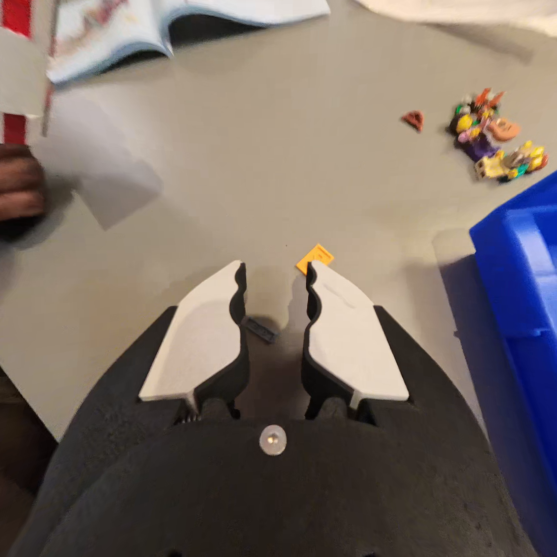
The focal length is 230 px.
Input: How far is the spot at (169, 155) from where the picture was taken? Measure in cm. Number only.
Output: 21.4
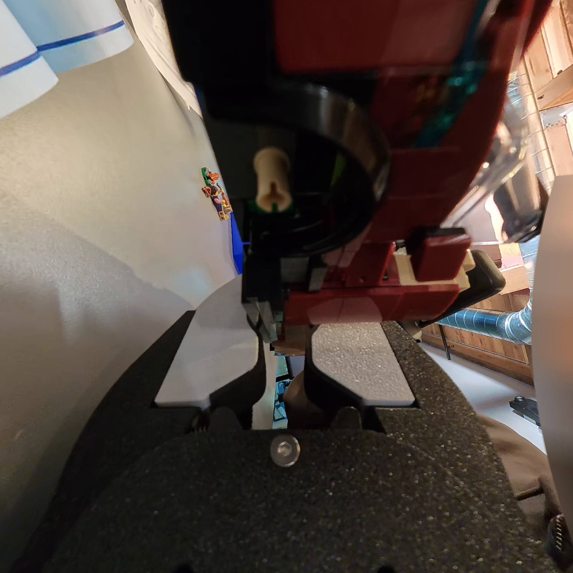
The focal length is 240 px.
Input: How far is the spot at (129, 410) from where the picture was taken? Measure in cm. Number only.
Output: 6.0
